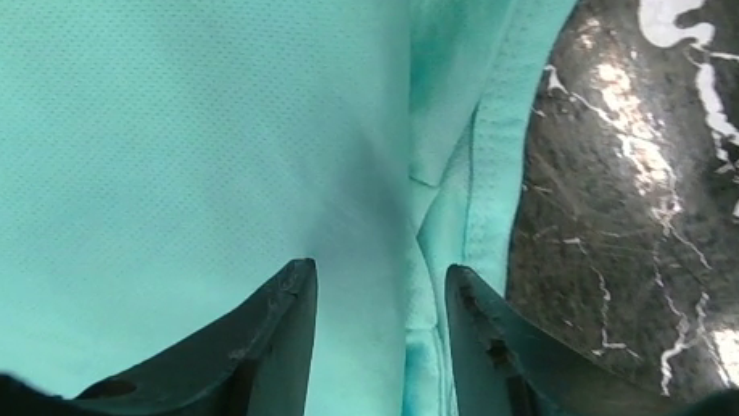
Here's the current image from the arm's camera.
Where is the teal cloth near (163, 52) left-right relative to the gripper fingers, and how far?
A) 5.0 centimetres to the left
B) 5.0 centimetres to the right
A

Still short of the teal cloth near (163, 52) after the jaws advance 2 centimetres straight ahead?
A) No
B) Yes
B

